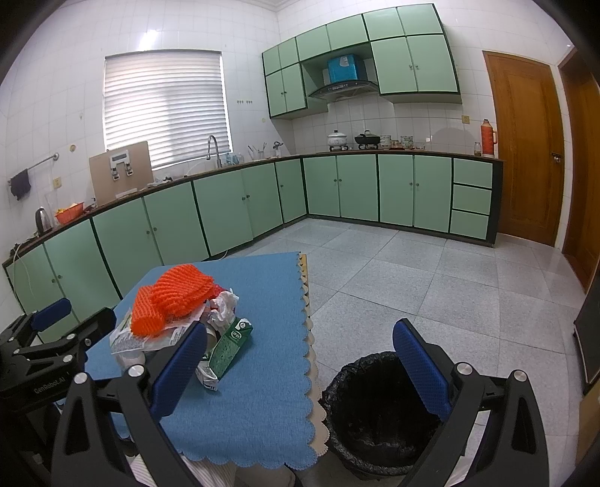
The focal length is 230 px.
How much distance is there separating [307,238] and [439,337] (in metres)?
1.548

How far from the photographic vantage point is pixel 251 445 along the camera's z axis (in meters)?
0.204

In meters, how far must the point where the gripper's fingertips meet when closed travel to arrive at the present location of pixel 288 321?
0.299

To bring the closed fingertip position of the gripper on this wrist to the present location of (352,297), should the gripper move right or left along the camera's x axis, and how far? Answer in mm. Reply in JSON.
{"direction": "right", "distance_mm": 295}

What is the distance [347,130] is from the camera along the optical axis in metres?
2.540

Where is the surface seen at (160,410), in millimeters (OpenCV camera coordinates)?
(-53, 59, 60)

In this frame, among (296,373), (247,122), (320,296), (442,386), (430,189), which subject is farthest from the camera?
(247,122)

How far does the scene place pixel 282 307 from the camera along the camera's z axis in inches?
17.86

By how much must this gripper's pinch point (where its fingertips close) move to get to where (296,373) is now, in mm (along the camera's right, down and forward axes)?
(-8, 137, 179)

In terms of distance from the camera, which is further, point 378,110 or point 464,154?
point 378,110

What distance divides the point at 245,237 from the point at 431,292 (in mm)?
1674

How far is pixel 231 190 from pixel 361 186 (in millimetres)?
1270

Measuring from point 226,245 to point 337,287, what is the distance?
44.92 inches

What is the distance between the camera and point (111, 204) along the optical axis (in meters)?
1.188

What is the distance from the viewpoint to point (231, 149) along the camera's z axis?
2.402 m

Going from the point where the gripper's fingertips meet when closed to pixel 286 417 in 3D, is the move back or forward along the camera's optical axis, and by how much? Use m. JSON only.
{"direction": "forward", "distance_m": 0.113}

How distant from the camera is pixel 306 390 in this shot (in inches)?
10.93

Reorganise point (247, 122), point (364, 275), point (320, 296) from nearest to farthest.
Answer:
1. point (320, 296)
2. point (364, 275)
3. point (247, 122)

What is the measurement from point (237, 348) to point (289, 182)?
2366mm

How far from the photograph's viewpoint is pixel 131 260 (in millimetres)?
1382

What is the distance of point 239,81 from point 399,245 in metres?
2.660

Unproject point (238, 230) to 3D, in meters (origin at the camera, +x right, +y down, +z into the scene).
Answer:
(-0.585, -0.235, 2.096)

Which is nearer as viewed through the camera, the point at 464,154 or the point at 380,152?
the point at 464,154

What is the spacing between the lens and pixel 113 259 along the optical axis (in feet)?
4.147

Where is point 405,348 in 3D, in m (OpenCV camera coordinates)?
(0.053, 0.047, 0.101)

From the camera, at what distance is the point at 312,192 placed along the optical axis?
2.668 m

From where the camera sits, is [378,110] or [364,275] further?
[378,110]
